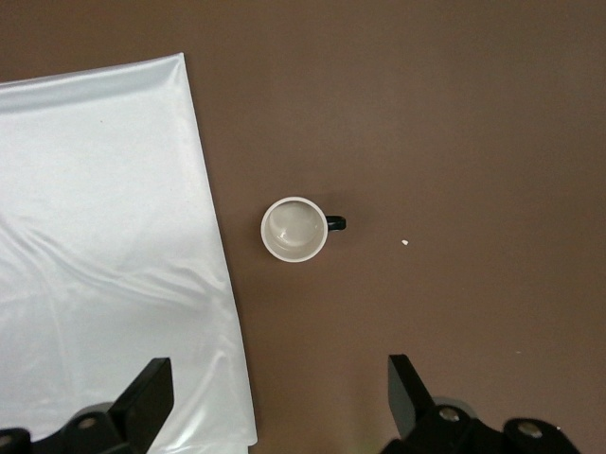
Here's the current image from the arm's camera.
Less than 100 centimeters from the camera: is that where the spot at pixel x=86, y=163 is? Reply YES or NO.
=> YES
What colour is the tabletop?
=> The tabletop is brown.
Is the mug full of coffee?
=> No, the mug is empty.
How much distance separates the camera from the white crumb at pixel x=404, y=242 (cm)?
=> 61.7 centimeters
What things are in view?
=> A mug, a shiny white cloth, a tiny white speck and two black robot gripper parts are on or above a brown surface.
Roughly how far is the white crumb at pixel x=404, y=242 from the spot at pixel x=80, y=125 in the actual scene (cm)?
=> 55.5 centimeters
